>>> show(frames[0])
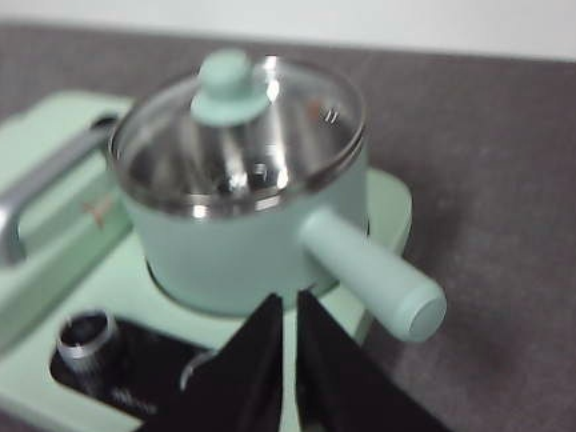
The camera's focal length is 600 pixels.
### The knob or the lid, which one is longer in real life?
the lid

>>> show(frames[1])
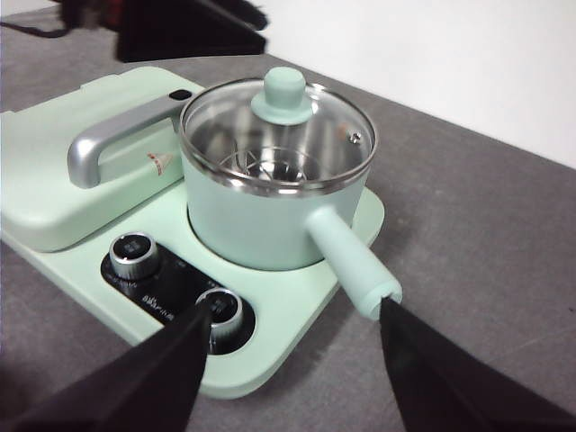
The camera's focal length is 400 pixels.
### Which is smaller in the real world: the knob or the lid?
the knob

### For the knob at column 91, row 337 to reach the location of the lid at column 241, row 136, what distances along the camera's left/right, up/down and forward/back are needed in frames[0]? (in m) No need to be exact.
0.08 m to the right / 0.11 m up / 0.02 m forward

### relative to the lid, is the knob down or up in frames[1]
down

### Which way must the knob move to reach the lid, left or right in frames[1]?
right

